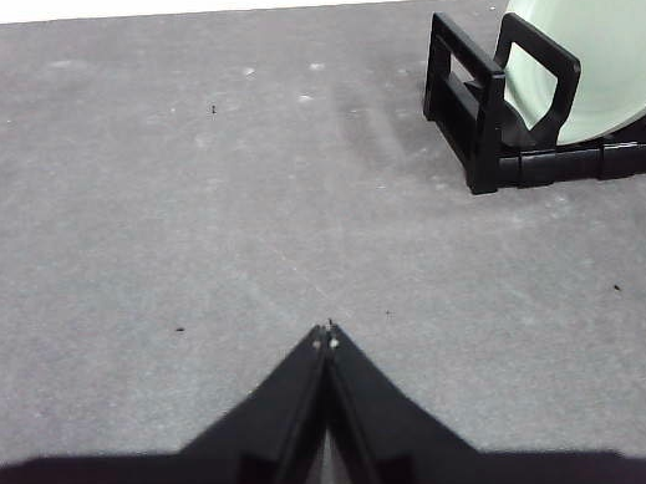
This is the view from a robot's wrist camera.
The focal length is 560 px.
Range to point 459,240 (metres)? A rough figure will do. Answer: Roughly 0.32 m
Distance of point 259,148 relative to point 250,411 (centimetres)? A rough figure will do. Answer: Roughly 33 cm
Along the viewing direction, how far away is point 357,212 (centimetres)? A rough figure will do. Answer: Roughly 34 cm
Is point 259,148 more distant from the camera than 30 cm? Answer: Yes
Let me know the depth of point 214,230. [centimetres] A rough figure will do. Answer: Roughly 33 cm
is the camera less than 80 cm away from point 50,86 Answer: Yes
